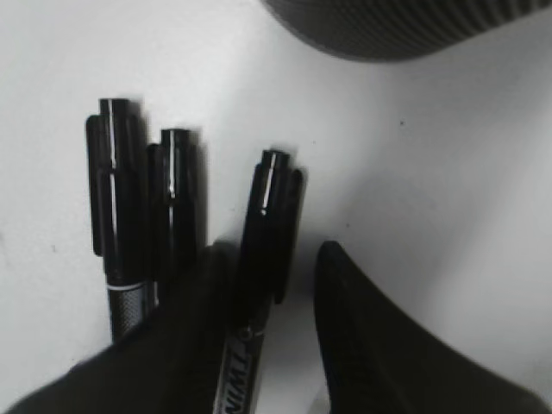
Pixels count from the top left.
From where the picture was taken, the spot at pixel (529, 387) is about 12 cm away.
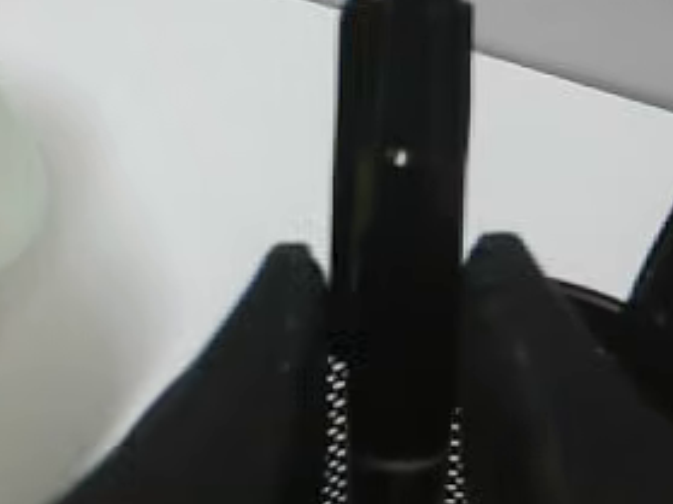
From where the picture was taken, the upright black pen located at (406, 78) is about 11 cm away.
